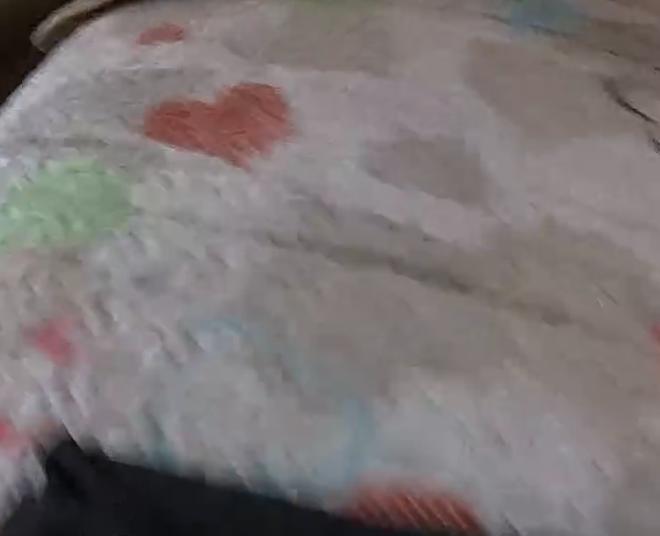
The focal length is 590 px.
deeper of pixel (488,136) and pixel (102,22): Pixel (102,22).
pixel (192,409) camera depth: 0.24 m.
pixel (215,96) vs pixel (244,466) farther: Pixel (215,96).
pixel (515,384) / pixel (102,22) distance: 0.44 m.
